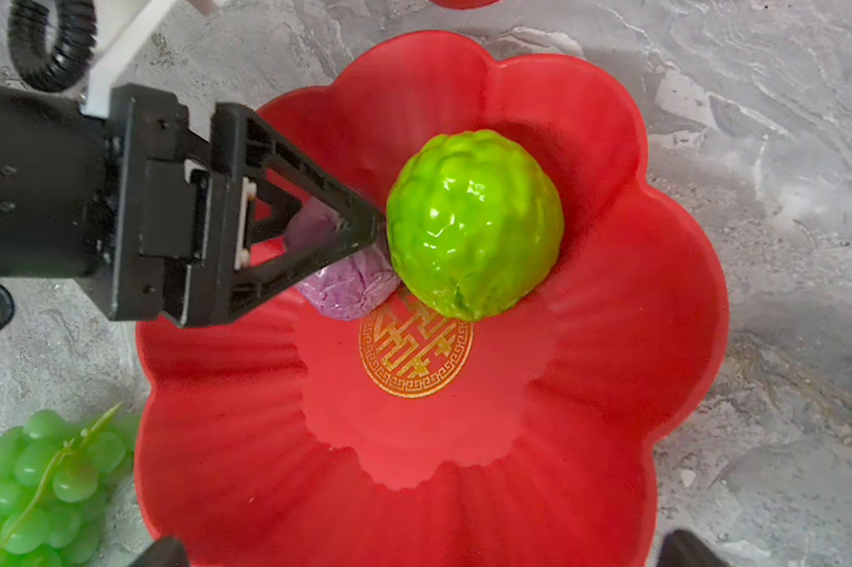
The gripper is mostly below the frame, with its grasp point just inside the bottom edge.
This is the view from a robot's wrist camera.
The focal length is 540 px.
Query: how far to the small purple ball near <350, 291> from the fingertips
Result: about 15.7cm
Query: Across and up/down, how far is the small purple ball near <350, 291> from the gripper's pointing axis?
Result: left by 2.7cm, down by 3.6cm
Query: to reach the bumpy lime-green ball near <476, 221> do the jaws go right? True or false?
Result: true
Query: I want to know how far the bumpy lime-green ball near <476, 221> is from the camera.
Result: about 19.9cm
